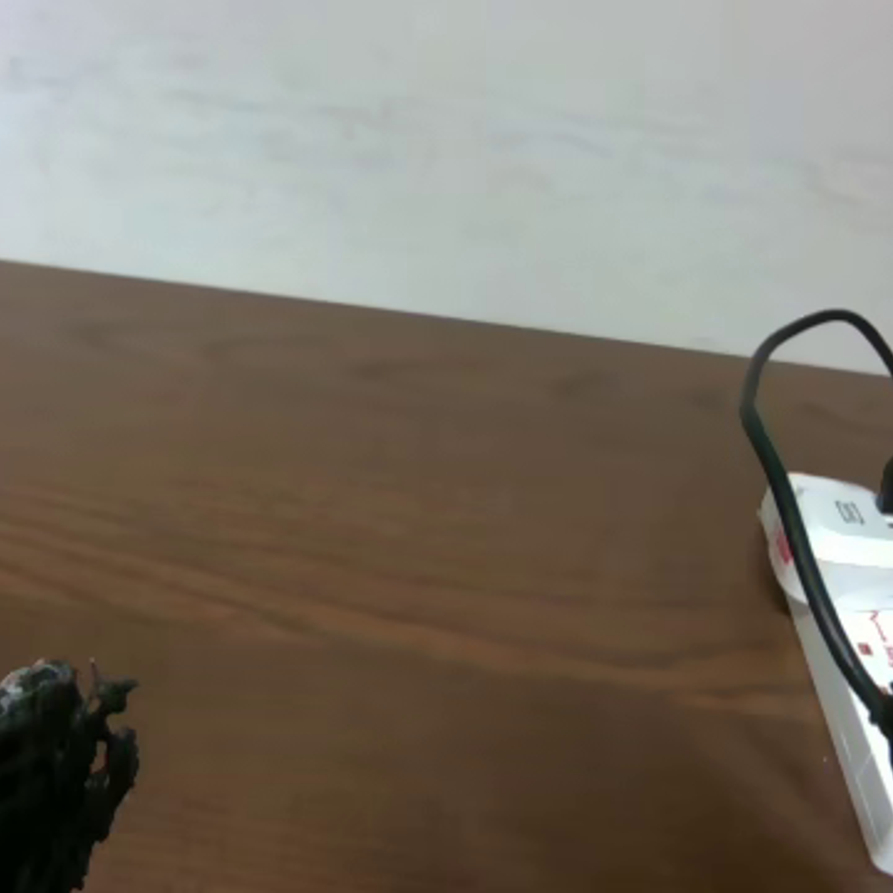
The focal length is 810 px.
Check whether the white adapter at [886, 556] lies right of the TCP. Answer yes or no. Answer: Yes.
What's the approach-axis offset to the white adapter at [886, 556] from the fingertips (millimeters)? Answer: About 197mm along the axis.
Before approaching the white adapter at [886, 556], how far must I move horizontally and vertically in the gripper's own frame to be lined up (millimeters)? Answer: Move the gripper 159mm right and 101mm down.
